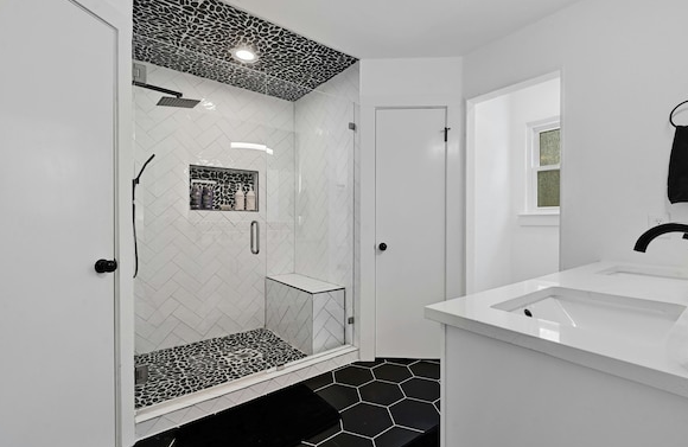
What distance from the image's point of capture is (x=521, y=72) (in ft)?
7.75

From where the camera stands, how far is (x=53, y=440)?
1380 mm

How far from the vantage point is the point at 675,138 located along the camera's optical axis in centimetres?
165

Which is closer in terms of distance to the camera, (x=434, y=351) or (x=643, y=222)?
(x=643, y=222)

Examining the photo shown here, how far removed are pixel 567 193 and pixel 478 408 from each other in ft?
5.80

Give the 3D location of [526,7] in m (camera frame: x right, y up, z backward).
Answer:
(1.14, 1.34, -2.11)

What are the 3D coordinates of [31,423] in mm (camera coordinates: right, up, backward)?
(-1157, -744, -1309)

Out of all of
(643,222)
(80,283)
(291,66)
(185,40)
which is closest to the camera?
(80,283)

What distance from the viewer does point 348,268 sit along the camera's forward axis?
2951 millimetres

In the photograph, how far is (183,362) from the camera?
2623 mm

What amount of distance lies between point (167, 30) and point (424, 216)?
7.48ft

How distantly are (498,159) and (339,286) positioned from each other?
202cm

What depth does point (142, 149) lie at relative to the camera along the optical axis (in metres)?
2.65

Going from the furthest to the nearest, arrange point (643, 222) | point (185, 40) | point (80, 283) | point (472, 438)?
point (185, 40) → point (643, 222) → point (80, 283) → point (472, 438)

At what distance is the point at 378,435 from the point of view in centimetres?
174

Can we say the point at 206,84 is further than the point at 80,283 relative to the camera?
Yes

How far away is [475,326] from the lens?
84 centimetres

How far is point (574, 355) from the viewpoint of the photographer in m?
0.66

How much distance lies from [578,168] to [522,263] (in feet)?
5.46

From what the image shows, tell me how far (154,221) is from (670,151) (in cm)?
339

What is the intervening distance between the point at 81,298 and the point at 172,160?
1653 millimetres

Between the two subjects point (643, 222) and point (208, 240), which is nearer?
point (643, 222)

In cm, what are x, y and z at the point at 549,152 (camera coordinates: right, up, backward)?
(207, 71, -339)
